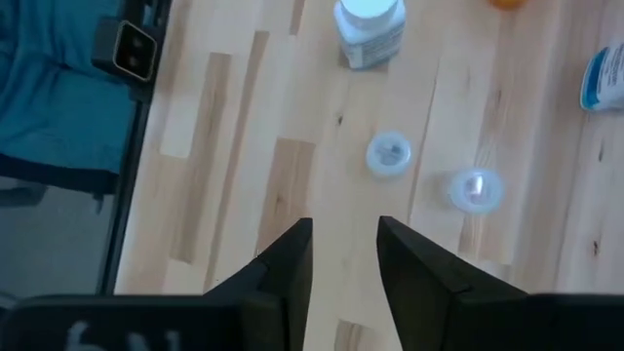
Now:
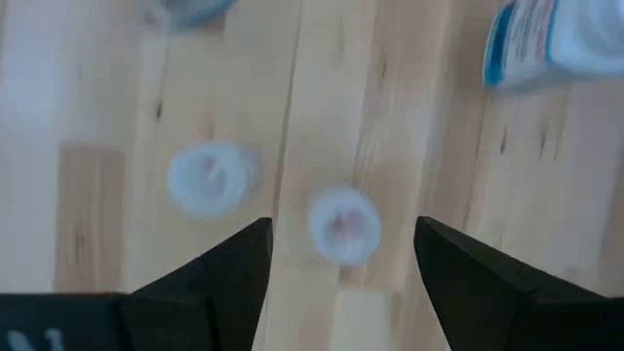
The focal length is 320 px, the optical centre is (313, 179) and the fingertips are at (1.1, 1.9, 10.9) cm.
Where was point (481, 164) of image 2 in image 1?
[580, 169]
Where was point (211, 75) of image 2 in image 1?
[376, 99]
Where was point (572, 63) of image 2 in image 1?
out of view
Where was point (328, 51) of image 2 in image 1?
[458, 84]
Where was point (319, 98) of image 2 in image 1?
[450, 116]
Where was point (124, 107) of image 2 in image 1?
[318, 117]
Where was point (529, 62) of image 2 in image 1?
[621, 88]
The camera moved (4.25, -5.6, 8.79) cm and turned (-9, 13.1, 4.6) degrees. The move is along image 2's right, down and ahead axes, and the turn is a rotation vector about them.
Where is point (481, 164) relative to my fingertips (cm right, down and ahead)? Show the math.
Match in image 1: (580, 169)
Lens distortion: small
With the camera's turn undone = (580, 169) rotated by (9, -13.1, -4.6) degrees = (475, 107)
Disparity in y = 107 - 164 = -57 px
Pixels from centre = 107 - 179 = -72 px
Depth = (focal length * move down - pixels from centre * move ahead) / disparity = (320 * (-5.6) - (-72) * 8.79) / (-57) = (-1792 - (-632.88)) / (-57) = -1159.12 / (-57) = 20.3 cm
Right of the camera = (x - centre x) * depth / focal length = (481 - 313) * 20.3 / 320 = 10.7 cm
Down from the camera = (y - centre y) * depth / focal length = (164 - 179) * 20.3 / 320 = -1.0 cm
From the fingertips = (right, down, depth) - fingertips = (10.7, -1.0, 20.3) - (1.1, 1.9, 10.9) = (9.6, -2.9, 9.4) cm
Is that point where the fingertips would close? no
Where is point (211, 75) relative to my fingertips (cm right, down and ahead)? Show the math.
Match in image 1: (376, 99)
Lens distortion: small
With the camera's turn undone = (376, 99) rotated by (9, -13.1, -4.6) degrees = (294, 43)
Disparity in x = 294 - 211 = 83 px
Pixels from centre = 294 - 313 = -19 px
Depth = (focal length * move right - pixels from centre * move ahead) / disparity = (320 * 4.25 - (-19) * 8.79) / 83 = (1360 - (-167.01)) / 83 = 1527.01 / 83 = 18.4 cm
Right of the camera = (x - centre x) * depth / focal length = (211 - 313) * 18.4 / 320 = -5.9 cm
Down from the camera = (y - centre y) * depth / focal length = (75 - 179) * 18.4 / 320 = -6.0 cm
From the fingertips = (right, down, depth) - fingertips = (-5.9, -6.0, 18.4) - (1.1, 1.9, 10.9) = (-7.0, -7.9, 7.5) cm
Is that point where the fingertips would close? no
